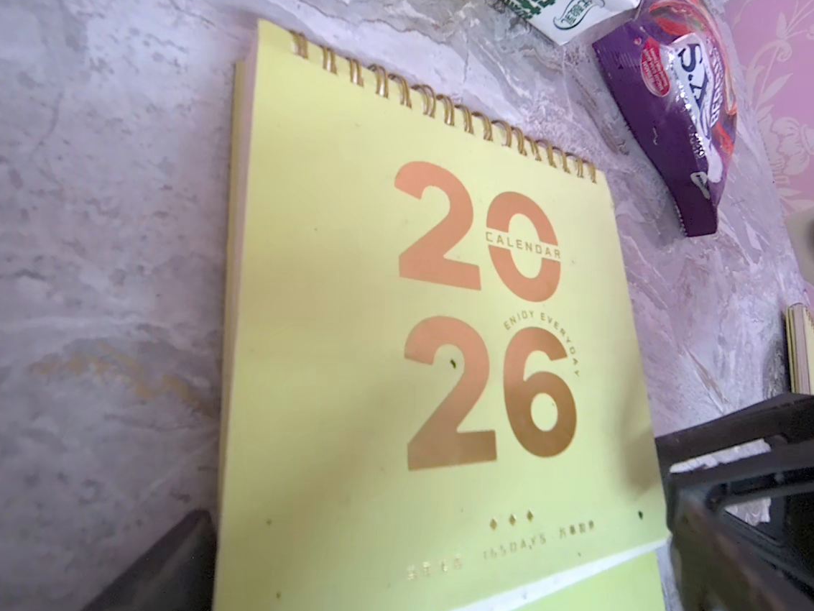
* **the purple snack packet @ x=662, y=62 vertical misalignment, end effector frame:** up 5.8 centimeters
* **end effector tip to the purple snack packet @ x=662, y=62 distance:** 25.5 centimeters
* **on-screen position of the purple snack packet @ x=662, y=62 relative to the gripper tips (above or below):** above
